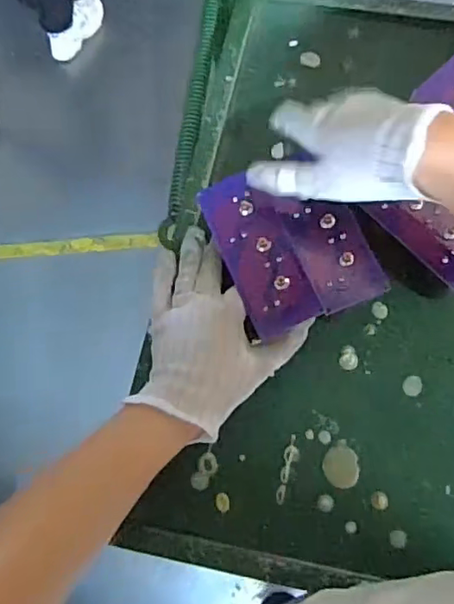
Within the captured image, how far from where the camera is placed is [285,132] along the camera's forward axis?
0.435 metres

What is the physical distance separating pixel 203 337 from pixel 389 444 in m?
0.172

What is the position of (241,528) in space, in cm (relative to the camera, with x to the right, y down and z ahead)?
(1.1, 17.5, 41.7)

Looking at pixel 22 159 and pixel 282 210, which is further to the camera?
pixel 22 159

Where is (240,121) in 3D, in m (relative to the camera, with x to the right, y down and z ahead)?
(0.013, -0.170, 0.528)

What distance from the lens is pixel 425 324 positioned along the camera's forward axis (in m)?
0.451

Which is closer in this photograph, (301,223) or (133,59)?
(301,223)

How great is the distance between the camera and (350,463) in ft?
1.399

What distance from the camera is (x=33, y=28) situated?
75.49 inches

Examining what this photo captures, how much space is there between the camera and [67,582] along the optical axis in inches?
14.42

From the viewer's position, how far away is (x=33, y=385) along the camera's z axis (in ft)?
5.409

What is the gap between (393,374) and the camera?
0.446m

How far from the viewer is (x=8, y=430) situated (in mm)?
1651

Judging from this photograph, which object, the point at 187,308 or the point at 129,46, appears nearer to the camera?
the point at 187,308

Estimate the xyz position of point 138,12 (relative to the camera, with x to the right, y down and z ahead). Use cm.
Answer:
(-31.5, -104.3, 206.7)

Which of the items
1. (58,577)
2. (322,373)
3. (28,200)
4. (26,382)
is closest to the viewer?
(58,577)

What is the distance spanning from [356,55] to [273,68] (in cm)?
8.1

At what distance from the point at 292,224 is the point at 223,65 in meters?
0.202

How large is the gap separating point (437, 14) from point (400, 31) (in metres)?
0.039

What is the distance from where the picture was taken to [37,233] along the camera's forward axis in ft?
7.705

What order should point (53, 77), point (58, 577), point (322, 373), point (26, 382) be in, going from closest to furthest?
point (58, 577)
point (322, 373)
point (26, 382)
point (53, 77)

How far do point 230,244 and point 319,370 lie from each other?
0.420 feet

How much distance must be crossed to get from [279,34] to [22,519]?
493 mm
